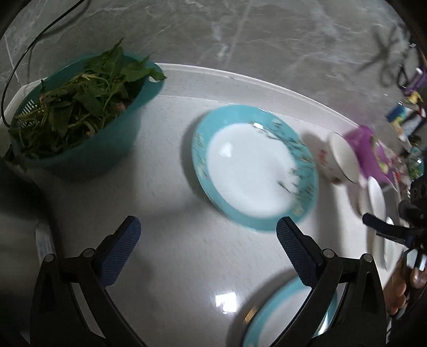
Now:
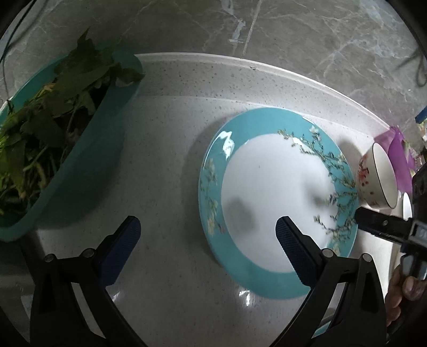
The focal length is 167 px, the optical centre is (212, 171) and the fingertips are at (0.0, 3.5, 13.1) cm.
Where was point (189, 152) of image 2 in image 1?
[185, 133]
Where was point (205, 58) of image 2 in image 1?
[199, 70]
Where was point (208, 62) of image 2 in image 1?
[200, 72]
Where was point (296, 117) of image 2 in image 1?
[264, 112]
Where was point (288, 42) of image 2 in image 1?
[257, 58]
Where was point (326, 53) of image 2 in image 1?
[287, 65]
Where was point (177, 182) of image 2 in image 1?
[176, 151]
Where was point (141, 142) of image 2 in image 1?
[150, 124]
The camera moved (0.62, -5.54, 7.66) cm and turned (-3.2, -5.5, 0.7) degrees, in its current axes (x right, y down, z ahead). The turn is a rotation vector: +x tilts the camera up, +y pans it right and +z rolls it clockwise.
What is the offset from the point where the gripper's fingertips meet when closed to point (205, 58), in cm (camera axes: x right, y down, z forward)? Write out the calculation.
In image 1: (199, 70)
Lens distortion: too large to triangulate
Depth ≈ 16.7 cm
Right of the camera ≈ -0.8 cm
Down from the camera ≈ -13.6 cm
From the fingertips = (right, down, depth) − fingertips = (-0.8, -13.6, 16.7) − (0.0, 3.5, 13.1) = (-0.8, -17.1, 3.6) cm
Would closing now pinch that exact spot? no
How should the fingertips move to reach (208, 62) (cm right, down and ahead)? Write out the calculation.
In image 1: (200, 72)
Lens distortion: too large to triangulate
Depth ≈ 16.9 cm
Right of the camera ≈ -0.6 cm
Down from the camera ≈ -13.2 cm
From the fingertips = (right, down, depth) − fingertips = (-0.6, -13.2, 16.9) − (0.0, 3.5, 13.1) = (-0.6, -16.7, 3.8) cm
Would closing now pinch that exact spot? no
